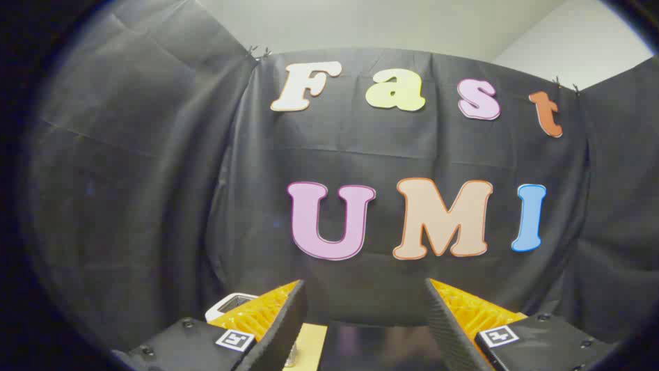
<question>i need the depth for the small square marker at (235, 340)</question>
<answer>6.3 cm</answer>
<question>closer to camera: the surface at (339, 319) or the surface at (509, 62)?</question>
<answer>The surface at (339, 319)</answer>
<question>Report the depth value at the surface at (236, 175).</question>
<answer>81.8 cm</answer>
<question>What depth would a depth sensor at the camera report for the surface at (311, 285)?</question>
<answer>72.8 cm</answer>
